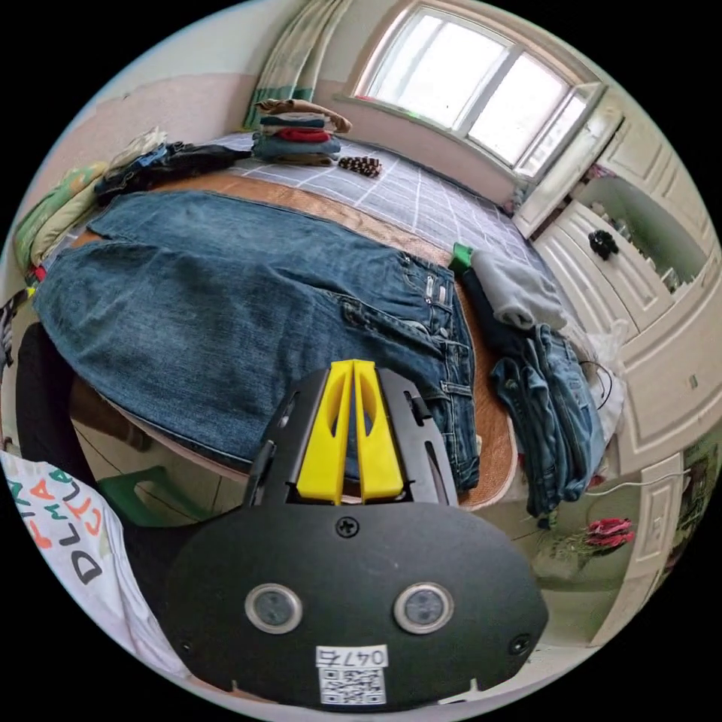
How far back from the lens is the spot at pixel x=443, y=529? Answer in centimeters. 4.5 centimeters.
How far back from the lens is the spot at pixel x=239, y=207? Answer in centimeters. 58.8 centimeters.
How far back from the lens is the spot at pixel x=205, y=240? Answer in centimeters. 46.3 centimeters.
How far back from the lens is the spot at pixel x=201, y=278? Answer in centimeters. 36.7 centimeters.
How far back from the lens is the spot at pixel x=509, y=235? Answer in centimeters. 165.0 centimeters.
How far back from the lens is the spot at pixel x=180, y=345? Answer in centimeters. 32.4 centimeters.
